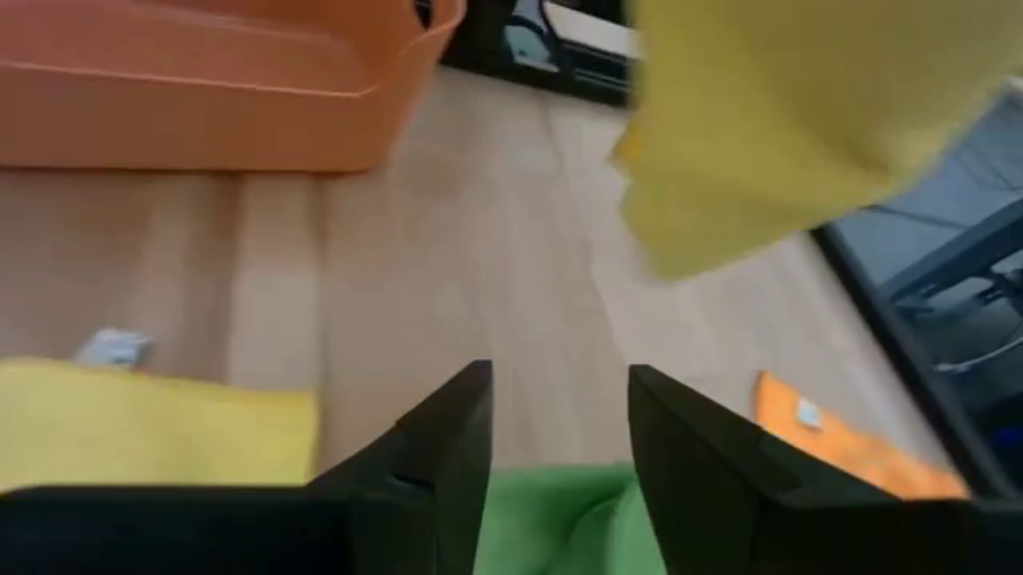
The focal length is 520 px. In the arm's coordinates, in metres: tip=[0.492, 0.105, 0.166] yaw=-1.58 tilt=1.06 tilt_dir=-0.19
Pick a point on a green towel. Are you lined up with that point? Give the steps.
Green towel: at (558, 510)
Where the gripper would land if lowered vertically: (418, 549)
Offset right in the image: about 0.047 m
Offset up in the image: about 0.007 m
Image right, in the arm's axes = (cos(yaw), sin(yaw)) = (cos(-1.58), sin(-1.58)) = (-0.009, -1.000)
Image up, in the arm's axes = (-sin(yaw), cos(yaw)) = (1.000, -0.009)
Move = offset right * image right + offset up * image up = 0.047 * (-0.009, -1.000) + 0.007 * (1.000, -0.009) = (0.007, -0.047) m
Goal = tip + move = (0.492, 0.105) + (0.007, -0.047) = (0.499, 0.058) m
Length of the move = sqrt(0.007^2 + (-0.047)^2) = 0.048 m
Lined up (within 0.02 m)? 0.048 >= 0.02, so no
